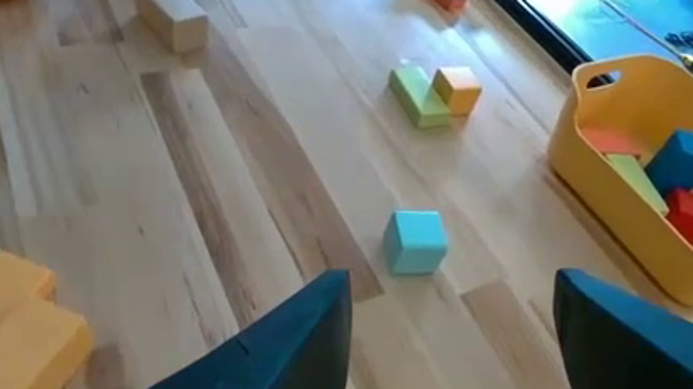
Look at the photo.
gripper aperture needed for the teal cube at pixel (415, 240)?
1.5 inches

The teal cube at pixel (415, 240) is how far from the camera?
12.9 inches

